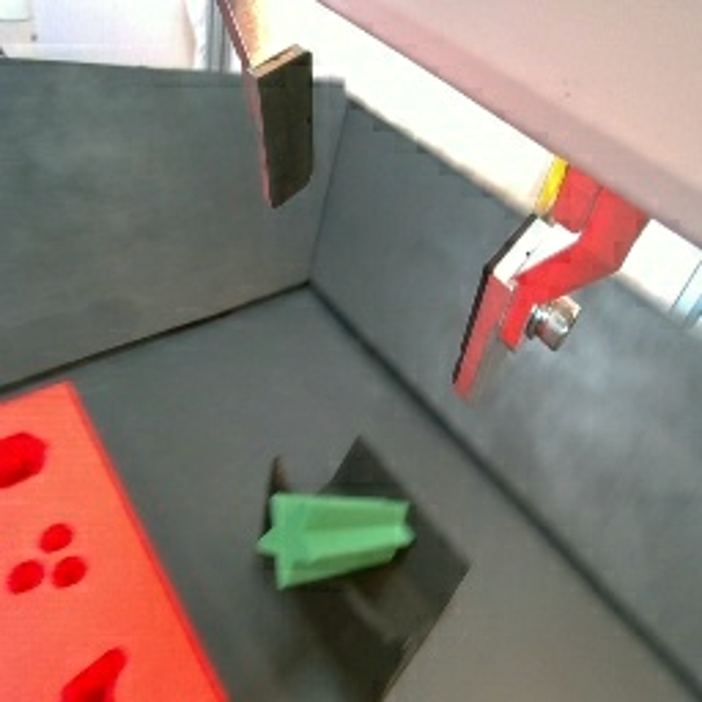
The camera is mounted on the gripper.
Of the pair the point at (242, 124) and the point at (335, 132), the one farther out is the point at (335, 132).
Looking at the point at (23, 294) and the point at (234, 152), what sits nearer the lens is the point at (23, 294).
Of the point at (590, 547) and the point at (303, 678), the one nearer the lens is the point at (303, 678).
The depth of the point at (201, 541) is thirty-two centimetres.
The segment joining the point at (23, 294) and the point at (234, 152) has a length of twenty-five centimetres.
